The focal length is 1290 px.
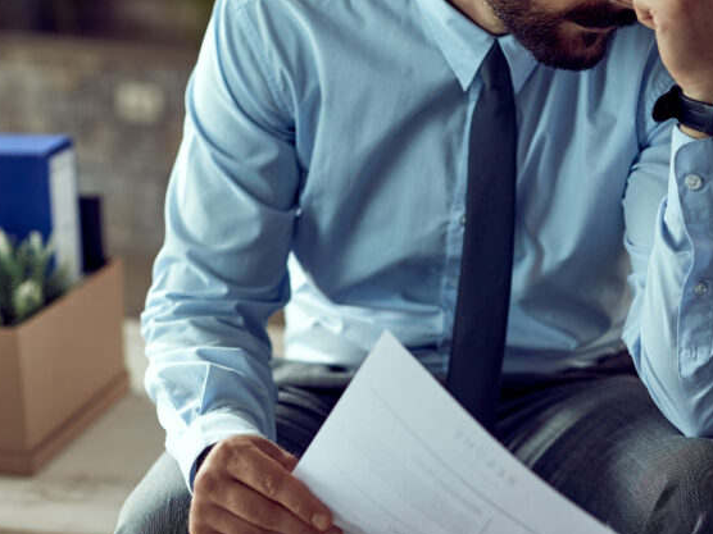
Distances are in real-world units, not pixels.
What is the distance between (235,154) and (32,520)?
1.37ft

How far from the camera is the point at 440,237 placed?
1297mm

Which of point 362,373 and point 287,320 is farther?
point 287,320

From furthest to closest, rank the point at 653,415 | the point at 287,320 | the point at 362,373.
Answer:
the point at 287,320 → the point at 653,415 → the point at 362,373

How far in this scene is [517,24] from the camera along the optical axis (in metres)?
1.19

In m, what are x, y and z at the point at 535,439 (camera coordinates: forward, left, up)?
(1.20, -0.16, -0.16)

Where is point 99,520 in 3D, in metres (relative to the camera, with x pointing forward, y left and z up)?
(1.29, 0.26, -0.25)

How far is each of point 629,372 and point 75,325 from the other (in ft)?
2.01

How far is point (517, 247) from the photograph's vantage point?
1311 millimetres

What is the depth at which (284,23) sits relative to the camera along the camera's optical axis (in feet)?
4.13

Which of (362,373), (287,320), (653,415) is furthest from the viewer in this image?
(287,320)

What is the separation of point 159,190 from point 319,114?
2709 mm

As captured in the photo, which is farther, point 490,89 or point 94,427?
point 94,427

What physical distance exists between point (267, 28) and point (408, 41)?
0.45ft

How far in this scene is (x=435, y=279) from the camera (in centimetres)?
132

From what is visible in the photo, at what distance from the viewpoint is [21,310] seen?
54.7 inches

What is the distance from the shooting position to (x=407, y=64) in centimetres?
126

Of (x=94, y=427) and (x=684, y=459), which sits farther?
(x=94, y=427)

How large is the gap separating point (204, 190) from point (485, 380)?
0.32 meters

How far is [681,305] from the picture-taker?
1104 millimetres

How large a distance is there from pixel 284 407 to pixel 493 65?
39 centimetres

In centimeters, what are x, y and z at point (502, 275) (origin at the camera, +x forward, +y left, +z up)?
(123, -14, -1)

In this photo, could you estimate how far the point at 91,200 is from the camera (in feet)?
5.13
